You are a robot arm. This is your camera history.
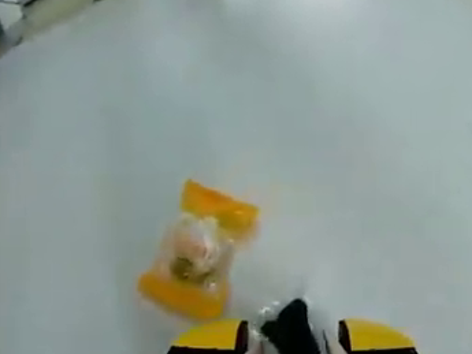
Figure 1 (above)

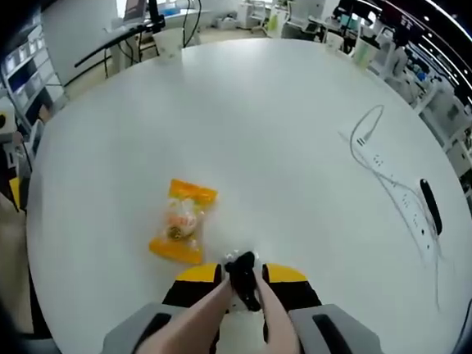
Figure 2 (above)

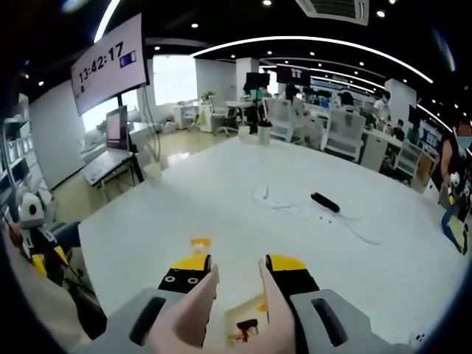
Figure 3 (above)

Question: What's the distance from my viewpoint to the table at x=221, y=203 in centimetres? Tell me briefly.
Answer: It's 50.4 cm away.

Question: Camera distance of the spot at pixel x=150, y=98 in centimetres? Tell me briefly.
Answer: I'd estimate 360.2 cm.

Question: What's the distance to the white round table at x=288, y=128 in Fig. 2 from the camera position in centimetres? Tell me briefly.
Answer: It's 22.2 cm away.

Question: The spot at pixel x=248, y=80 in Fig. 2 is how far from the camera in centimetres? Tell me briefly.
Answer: Looks like 28.5 cm.

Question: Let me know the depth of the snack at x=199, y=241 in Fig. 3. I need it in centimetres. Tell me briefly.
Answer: About 36.1 cm from the camera.

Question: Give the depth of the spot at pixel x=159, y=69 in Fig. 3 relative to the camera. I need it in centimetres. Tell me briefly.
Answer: Roughly 337.8 cm from the viewpoint.

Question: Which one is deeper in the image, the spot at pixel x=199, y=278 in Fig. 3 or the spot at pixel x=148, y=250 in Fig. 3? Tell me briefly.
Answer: The more distant is the spot at pixel x=148, y=250 in Fig. 3.

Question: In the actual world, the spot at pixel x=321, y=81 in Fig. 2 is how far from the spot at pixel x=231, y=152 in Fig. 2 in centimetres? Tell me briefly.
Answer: Approximately 29.7 cm.

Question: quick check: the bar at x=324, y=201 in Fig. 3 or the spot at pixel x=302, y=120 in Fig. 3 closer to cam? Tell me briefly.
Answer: The bar at x=324, y=201 in Fig. 3 is closest.

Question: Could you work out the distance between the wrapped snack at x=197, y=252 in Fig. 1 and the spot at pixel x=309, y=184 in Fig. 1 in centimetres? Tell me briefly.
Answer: That's roughly 8.4 cm.

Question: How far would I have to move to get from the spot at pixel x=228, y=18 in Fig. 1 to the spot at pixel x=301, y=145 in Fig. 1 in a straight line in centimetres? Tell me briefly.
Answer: Somewhere around 20.1 cm.

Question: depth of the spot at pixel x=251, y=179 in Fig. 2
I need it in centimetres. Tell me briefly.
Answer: It's 18.1 cm away.

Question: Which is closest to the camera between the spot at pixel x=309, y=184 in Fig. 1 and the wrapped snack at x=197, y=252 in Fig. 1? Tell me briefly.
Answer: The wrapped snack at x=197, y=252 in Fig. 1 is in front.

